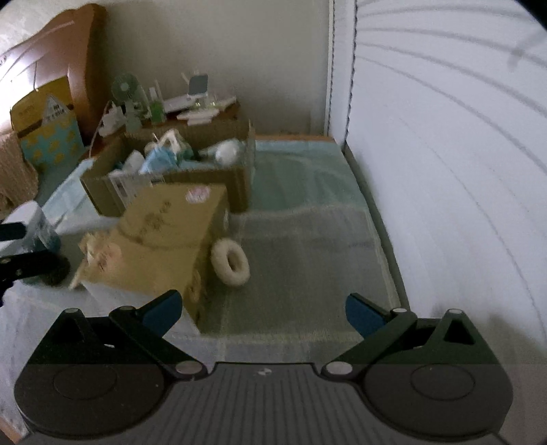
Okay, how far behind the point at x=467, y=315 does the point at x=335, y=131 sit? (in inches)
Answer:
24.3
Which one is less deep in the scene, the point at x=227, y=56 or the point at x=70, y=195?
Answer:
point at x=70, y=195
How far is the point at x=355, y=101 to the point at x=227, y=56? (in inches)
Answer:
24.8
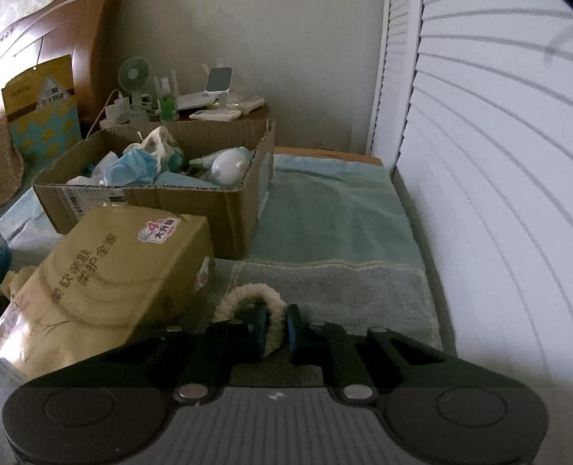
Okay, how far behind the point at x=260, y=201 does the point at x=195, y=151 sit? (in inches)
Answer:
1.8
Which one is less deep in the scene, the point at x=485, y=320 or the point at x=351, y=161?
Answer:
point at x=485, y=320
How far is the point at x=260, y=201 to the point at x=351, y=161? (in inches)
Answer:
6.5
